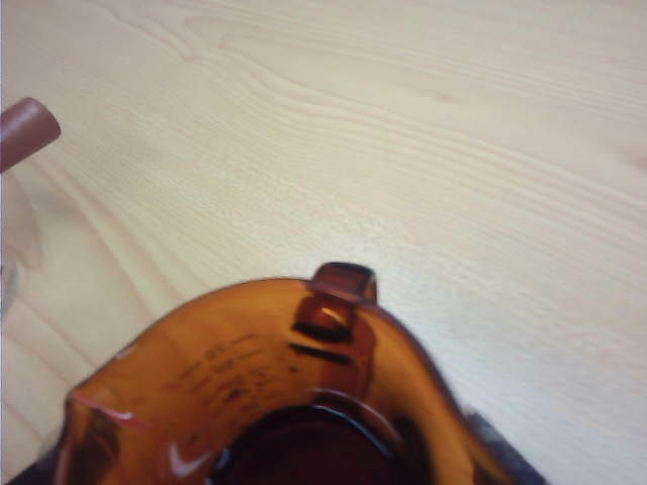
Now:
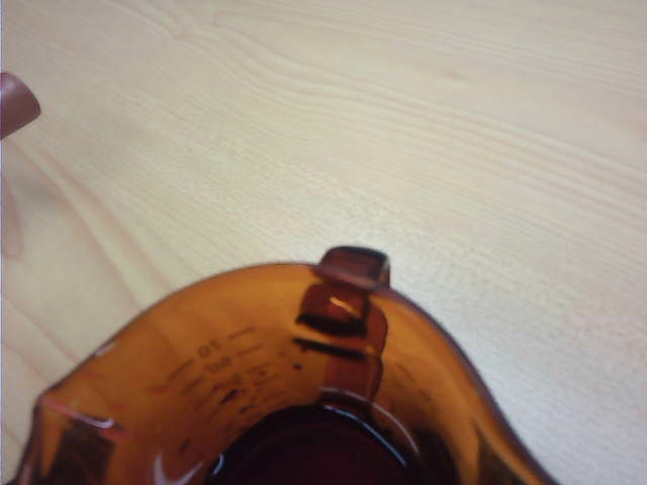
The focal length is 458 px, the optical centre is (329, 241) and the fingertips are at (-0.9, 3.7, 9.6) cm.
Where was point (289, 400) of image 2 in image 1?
[287, 400]
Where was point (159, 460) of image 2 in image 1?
[169, 449]
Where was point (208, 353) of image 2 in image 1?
[214, 356]
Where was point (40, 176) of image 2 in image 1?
[58, 191]
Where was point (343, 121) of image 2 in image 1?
[341, 141]
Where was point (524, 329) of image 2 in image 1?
[505, 338]
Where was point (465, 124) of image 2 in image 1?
[456, 145]
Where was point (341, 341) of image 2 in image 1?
[331, 346]
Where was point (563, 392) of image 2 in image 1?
[540, 397]
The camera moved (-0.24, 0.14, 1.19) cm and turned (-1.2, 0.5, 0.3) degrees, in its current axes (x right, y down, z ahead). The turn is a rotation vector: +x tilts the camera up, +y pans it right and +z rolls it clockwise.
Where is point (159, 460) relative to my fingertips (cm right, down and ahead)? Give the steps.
In image 1: (169, 449)
Lens distortion: small
With the camera's turn undone = (169, 449) rotated by (1.2, -0.5, -0.3) degrees = (167, 439)
Disparity in y = 439 - 460 = -21 px
Pixels from centre = 439 - 241 = 198 px
Depth = (focal length * move down - pixels from centre * move ahead) / disparity = (458 * 0.14 - 198 * 1.19) / (-21) = (64.12 - 235.62) / (-21) = -171.5 / (-21) = 8.2 cm
Right of the camera = (x - centre x) * depth / focal length = (159 - 329) * 8.2 / 458 = -3.0 cm
Down from the camera = (y - centre y) * depth / focal length = (460 - 241) * 8.2 / 458 = 3.9 cm
From the fingertips = (right, down, depth) - fingertips = (-3.0, 3.9, 8.2) - (-0.9, 3.7, 9.6) = (-2.1, 0.2, -1.4) cm
Would the fingertips close on that exact spot? maybe
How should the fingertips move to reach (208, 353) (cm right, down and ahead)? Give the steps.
In image 1: (214, 356)
Lens distortion: small
With the camera's turn undone = (214, 356) rotated by (1.2, -0.5, -0.3) degrees = (211, 347)
Disparity in y = 347 - 353 = -6 px, too small to triangulate
Depth by eye ~ 7.8 cm
Right of the camera = (x - centre x) * depth / focal length = (208 - 329) * 7.8 / 458 = -2.1 cm
Down from the camera = (y - centre y) * depth / focal length = (353 - 241) * 7.8 / 458 = 1.9 cm
From the fingertips = (right, down, depth) - fingertips = (-2.1, 1.9, 7.8) - (-0.9, 3.7, 9.6) = (-1.2, -1.8, -1.8) cm
Would the fingertips close on that exact spot? no
